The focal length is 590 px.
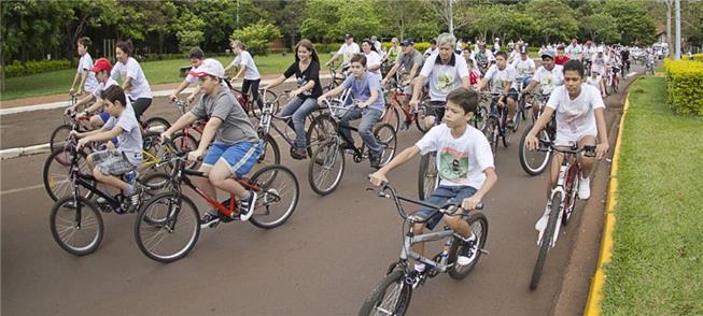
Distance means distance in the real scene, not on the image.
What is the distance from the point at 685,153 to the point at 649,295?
5.84 m

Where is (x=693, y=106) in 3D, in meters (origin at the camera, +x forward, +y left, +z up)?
(13.95, -8.03, 1.20)

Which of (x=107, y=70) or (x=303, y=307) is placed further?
(x=107, y=70)

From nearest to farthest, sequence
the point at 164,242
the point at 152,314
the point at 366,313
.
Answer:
1. the point at 366,313
2. the point at 152,314
3. the point at 164,242

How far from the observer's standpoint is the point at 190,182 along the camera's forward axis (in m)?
5.78

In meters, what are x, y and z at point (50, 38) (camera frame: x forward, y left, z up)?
(23.47, 11.90, 4.74)

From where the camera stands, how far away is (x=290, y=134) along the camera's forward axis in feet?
28.9

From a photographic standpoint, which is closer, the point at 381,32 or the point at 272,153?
the point at 272,153

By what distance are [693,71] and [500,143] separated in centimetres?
661

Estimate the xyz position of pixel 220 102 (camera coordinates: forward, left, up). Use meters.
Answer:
(5.86, 1.29, 0.55)

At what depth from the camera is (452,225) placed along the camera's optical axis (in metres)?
4.48

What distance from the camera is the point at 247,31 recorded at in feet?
119

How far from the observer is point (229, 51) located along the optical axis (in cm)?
5272

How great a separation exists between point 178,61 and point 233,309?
40.9 metres

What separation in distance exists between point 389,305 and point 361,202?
3521 millimetres

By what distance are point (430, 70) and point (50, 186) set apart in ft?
17.1

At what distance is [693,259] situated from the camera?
5.22 metres

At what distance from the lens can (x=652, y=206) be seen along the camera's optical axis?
22.0 ft

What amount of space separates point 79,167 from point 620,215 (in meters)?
5.91

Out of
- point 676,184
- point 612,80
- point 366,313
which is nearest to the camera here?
point 366,313

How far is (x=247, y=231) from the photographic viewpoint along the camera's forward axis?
647 centimetres

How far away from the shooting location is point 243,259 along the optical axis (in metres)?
5.66

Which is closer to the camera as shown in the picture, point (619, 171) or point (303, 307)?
point (303, 307)
